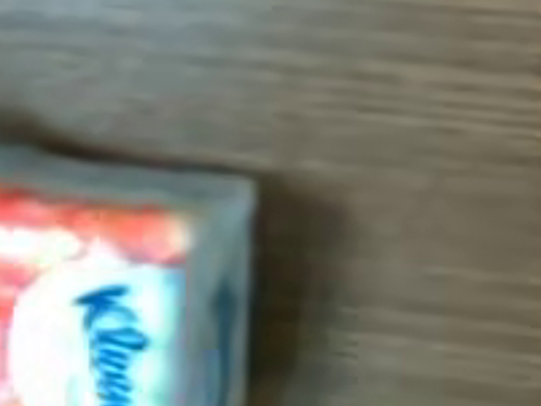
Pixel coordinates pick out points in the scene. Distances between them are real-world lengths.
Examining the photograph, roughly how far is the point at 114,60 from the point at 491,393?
8.0 centimetres

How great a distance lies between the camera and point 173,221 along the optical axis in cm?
11.5

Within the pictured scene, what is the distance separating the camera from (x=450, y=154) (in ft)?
0.422

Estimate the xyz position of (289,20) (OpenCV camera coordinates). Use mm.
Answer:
(3, -27, 131)

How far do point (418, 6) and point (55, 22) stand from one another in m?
0.057

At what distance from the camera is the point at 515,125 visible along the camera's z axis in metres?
0.124

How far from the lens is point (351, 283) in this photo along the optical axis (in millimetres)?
140

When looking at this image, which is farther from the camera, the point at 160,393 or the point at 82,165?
the point at 82,165

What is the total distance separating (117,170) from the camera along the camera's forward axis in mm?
142

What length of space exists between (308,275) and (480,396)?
3.4 cm

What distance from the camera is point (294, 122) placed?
0.135 m

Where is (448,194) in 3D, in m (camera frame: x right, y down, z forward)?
(0.027, -0.001, 0.131)

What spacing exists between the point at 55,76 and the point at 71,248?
0.130 feet

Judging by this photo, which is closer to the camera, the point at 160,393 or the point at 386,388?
the point at 160,393

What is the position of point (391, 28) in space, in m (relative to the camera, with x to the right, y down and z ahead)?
(0.018, -0.025, 0.126)

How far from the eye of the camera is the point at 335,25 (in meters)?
0.129

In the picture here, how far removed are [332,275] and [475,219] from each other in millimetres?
25

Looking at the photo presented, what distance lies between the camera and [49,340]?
122 mm

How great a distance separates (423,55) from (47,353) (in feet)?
0.217

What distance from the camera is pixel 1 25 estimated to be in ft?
0.480
